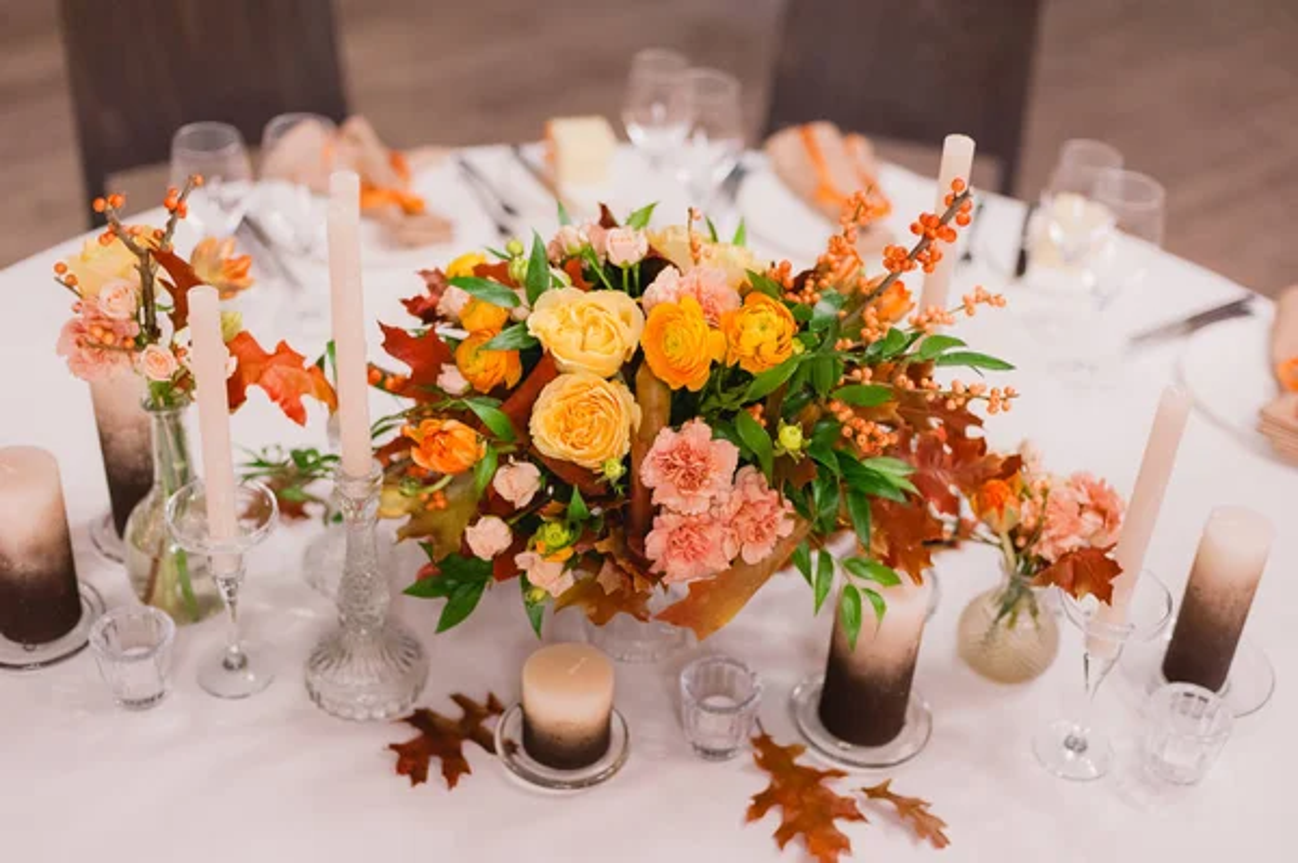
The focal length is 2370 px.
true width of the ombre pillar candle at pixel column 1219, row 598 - 5cm
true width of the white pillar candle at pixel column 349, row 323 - 2cm
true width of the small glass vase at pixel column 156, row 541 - 6cm
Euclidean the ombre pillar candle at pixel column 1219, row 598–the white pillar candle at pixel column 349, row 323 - 66cm
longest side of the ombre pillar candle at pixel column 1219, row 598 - 13cm
